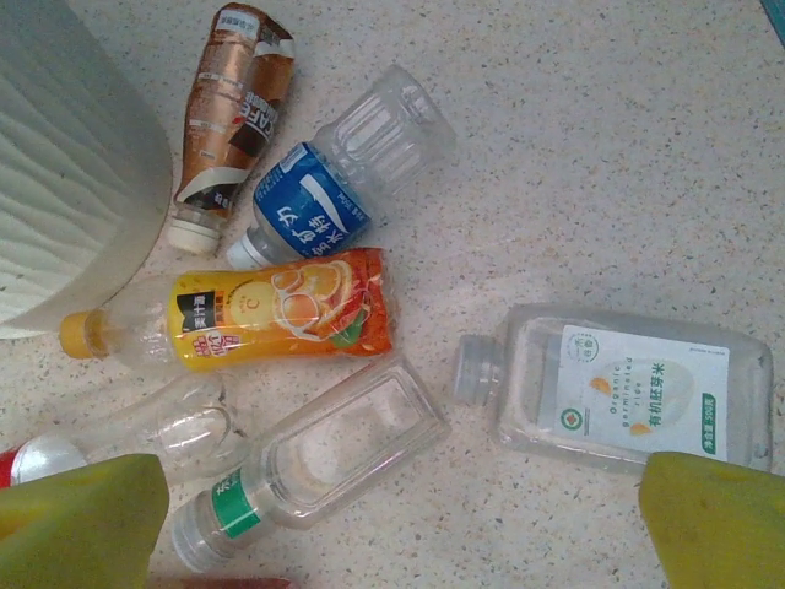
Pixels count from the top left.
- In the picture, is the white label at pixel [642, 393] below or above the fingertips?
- Above
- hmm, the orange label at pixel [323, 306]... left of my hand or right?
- Left
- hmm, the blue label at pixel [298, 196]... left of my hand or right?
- Left
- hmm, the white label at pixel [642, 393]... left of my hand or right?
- Right
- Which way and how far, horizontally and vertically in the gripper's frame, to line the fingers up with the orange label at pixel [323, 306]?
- Left 4.1 cm / down 4.8 cm
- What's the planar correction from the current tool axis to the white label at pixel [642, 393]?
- Right 12.8 cm / down 8.3 cm
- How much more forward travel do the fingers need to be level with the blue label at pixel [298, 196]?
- 21.0 cm
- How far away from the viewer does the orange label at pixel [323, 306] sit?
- 26.4 cm
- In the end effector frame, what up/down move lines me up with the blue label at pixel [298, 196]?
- Up 0.2 cm
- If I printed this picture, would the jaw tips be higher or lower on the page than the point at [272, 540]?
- Higher
